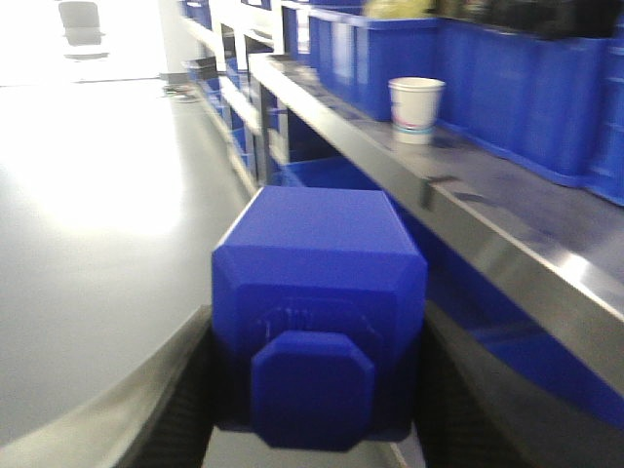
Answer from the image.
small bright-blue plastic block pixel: column 317, row 282
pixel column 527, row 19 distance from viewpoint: 24.2 inches
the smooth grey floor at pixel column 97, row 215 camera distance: 100.4 inches
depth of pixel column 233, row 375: 4.4 inches
